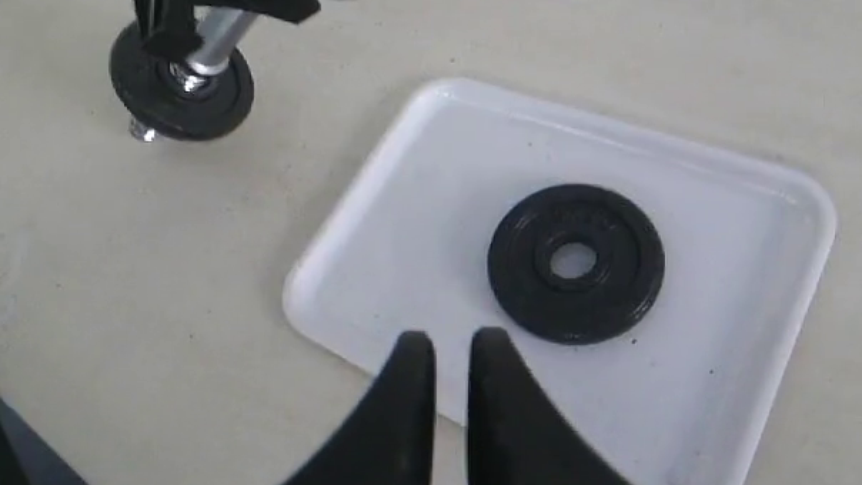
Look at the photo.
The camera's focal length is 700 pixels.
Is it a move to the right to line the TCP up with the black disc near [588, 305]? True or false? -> true
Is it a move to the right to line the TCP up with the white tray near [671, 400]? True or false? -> true
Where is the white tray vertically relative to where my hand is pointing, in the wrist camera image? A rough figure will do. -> down by 14 cm
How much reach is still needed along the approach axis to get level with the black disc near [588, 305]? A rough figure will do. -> 21 cm
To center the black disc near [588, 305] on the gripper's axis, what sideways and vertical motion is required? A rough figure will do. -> right by 7 cm, then down by 11 cm
